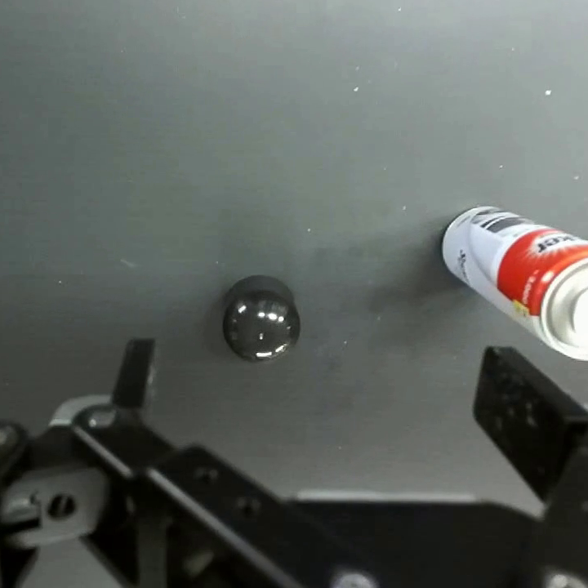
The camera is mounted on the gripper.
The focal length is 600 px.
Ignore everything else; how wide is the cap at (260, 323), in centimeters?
5.0cm
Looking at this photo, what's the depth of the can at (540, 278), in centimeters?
28.6cm
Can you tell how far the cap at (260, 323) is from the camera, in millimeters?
389mm
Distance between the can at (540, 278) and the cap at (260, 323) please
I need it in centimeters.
16.3cm
